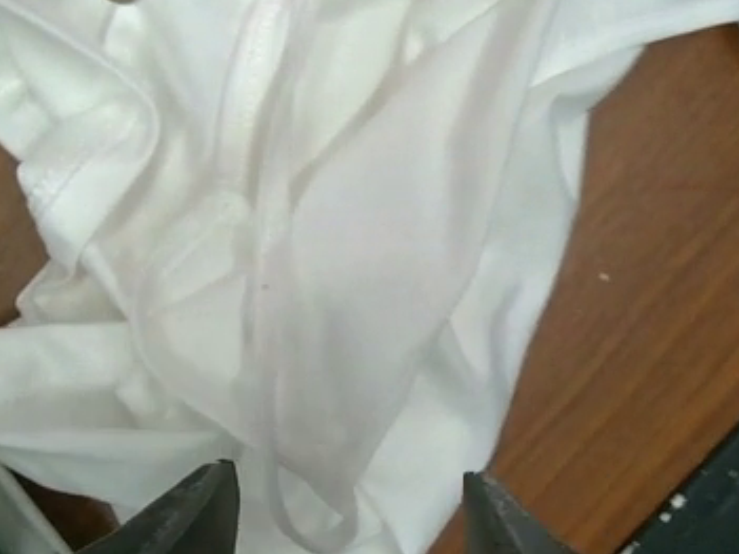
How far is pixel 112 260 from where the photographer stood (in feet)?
0.635

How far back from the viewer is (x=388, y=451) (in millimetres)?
217

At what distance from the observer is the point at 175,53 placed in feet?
0.666

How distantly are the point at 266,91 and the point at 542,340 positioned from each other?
11.0cm

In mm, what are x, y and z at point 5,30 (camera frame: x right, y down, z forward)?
(-87, -59, 204)

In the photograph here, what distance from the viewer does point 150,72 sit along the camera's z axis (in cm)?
20.5

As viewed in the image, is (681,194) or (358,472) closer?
(358,472)

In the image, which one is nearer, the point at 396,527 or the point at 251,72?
the point at 251,72

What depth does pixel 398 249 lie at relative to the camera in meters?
0.195

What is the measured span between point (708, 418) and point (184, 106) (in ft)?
0.614

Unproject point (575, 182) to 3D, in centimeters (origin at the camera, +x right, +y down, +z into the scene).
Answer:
(5.9, -2.7, 23.8)

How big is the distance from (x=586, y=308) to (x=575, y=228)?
0.025 m

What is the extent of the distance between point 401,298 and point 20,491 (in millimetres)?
111

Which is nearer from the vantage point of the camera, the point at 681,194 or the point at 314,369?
the point at 314,369

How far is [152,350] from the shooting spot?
0.189 metres

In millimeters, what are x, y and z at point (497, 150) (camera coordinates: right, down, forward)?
(31, -30, 200)

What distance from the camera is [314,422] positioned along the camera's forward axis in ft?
0.616

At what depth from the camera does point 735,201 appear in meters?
0.254

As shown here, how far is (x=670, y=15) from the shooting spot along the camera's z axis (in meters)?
0.235

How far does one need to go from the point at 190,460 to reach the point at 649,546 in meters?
0.160

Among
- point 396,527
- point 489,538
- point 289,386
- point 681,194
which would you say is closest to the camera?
point 489,538

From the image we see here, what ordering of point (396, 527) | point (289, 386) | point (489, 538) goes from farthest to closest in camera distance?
1. point (396, 527)
2. point (289, 386)
3. point (489, 538)

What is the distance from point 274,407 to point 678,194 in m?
0.144
